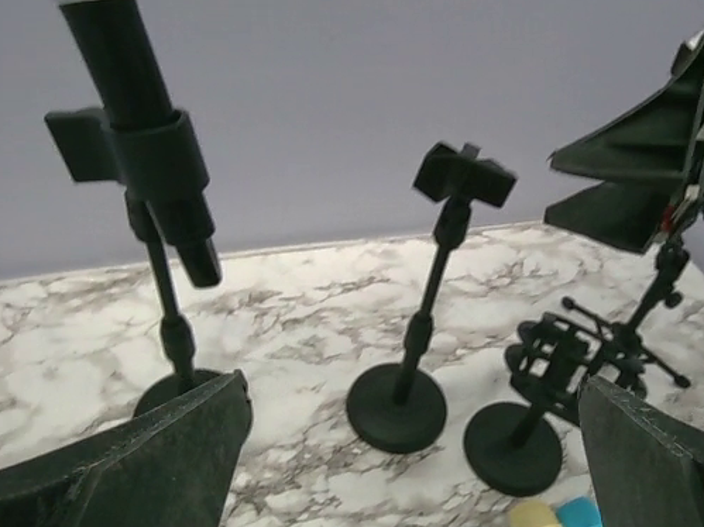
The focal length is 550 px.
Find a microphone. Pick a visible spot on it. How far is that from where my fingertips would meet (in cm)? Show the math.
Where the fingertips would meet: at (411, 390), depth: about 14.9 cm
Microphone: at (98, 4), depth: about 25.5 cm
Forward = object depth - fingertip depth = 25.5 - 14.9 = 10.6 cm
Right of the fingertips: about -15.1 cm
Down from the fingertips: about -16.6 cm
Straight-line distance = sqrt(forward^2 + right^2 + down^2) = sqrt(10.6^2 + (-15.1)^2 + (-16.6)^2) = 24.8 cm
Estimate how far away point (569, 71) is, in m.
0.717
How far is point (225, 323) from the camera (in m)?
0.633
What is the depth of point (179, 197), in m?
0.308
